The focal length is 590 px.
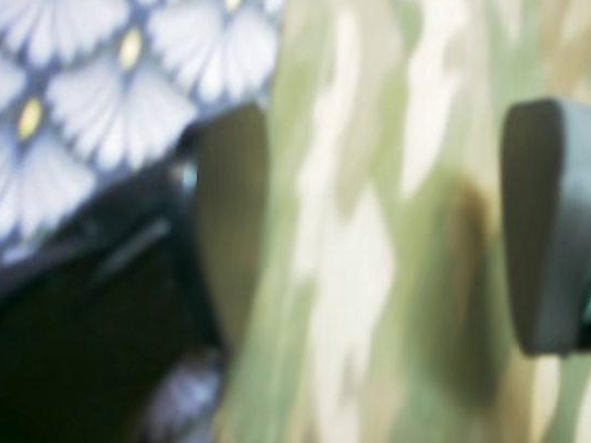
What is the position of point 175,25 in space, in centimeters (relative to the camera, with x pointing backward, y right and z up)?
(-14.8, -2.9, 4.8)

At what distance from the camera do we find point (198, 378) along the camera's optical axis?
0.15 m

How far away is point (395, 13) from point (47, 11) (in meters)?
0.08

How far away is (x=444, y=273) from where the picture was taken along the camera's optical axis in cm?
14.4

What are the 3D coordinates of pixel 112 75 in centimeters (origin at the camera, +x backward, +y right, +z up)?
(-14.8, -4.3, 3.5)

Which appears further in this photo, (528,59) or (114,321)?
(528,59)

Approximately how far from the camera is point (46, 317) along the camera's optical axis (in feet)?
0.24

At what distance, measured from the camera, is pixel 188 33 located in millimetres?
148

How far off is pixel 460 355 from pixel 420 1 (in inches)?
3.55

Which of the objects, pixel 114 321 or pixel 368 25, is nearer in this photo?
pixel 114 321

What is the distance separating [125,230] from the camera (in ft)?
0.27

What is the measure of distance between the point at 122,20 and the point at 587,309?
123 mm

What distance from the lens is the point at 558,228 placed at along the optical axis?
0.08 metres

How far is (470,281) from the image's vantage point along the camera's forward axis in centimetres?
14.4

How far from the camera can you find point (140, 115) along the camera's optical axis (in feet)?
0.49

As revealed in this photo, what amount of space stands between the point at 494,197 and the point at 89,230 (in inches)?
3.86

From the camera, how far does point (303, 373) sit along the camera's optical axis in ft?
0.48

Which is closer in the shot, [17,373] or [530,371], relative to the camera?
[17,373]

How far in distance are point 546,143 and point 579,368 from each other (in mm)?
80

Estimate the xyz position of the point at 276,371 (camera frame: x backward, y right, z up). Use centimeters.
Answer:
(-14.6, -0.3, -3.5)

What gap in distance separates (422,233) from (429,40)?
49mm
